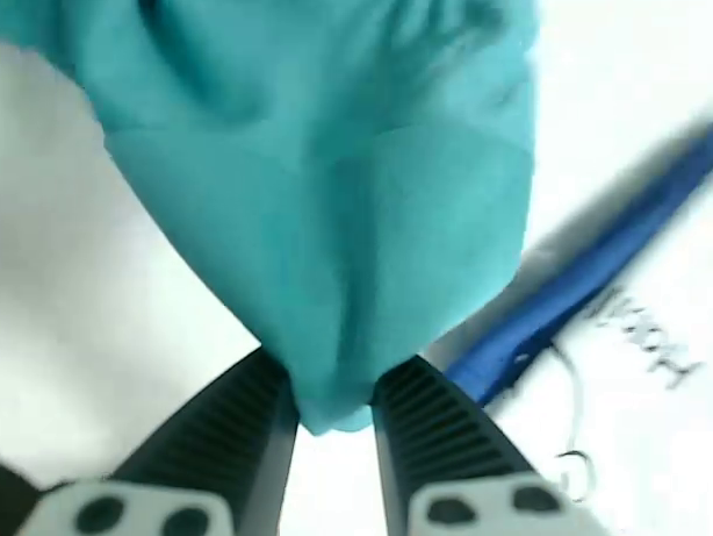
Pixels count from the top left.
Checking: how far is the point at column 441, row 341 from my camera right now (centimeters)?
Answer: 25
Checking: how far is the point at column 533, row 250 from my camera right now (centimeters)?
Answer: 24
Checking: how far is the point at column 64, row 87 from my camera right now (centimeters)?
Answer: 21
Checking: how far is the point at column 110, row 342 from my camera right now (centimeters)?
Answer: 24
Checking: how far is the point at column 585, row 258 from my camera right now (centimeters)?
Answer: 22
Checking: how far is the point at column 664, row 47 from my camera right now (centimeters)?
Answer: 21
